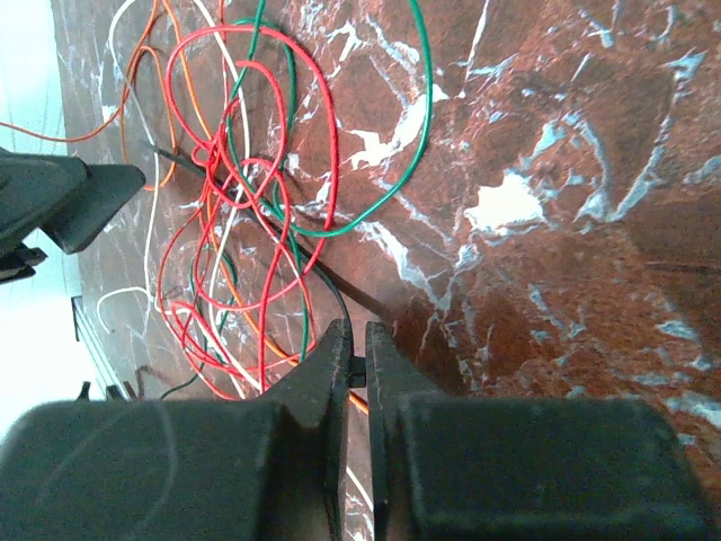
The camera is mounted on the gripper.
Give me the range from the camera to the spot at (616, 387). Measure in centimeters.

9.8cm

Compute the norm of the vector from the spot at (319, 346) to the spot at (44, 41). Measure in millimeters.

608mm

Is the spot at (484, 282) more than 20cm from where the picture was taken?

no

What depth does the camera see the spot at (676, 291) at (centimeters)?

8.6cm

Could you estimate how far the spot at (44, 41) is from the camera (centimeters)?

50.9cm

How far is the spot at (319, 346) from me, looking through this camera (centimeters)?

11.3cm

